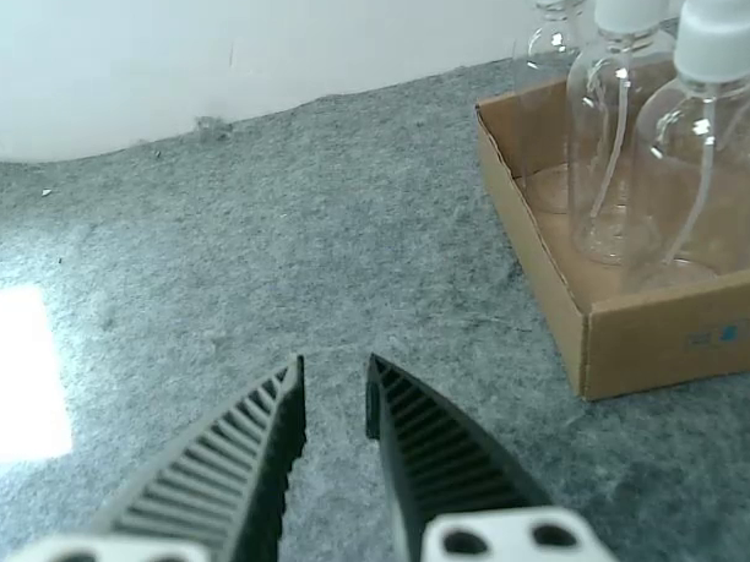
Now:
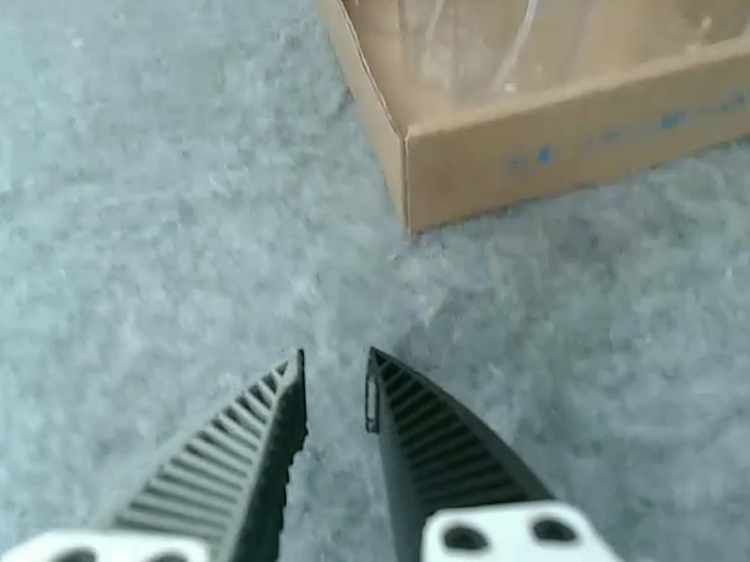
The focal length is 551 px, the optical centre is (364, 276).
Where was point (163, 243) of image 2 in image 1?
[348, 392]
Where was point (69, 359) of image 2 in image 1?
hidden
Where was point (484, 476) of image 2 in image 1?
on the gripper
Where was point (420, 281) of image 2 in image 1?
[598, 452]
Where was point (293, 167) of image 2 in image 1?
[466, 330]
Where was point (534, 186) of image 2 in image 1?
[720, 365]
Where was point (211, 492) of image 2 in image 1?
on the gripper
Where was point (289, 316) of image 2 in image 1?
hidden
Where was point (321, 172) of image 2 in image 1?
[492, 336]
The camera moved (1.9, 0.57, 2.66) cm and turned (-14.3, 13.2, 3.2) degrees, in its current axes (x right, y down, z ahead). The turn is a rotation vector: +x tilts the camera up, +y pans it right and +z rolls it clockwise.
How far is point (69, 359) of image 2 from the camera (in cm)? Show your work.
Same point in image 1: hidden, so can't triangulate
Depth ≈ 23.1 cm
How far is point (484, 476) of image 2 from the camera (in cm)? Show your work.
Same point in image 1: it moves with the camera, so can't triangulate
Depth ≈ 8.9 cm
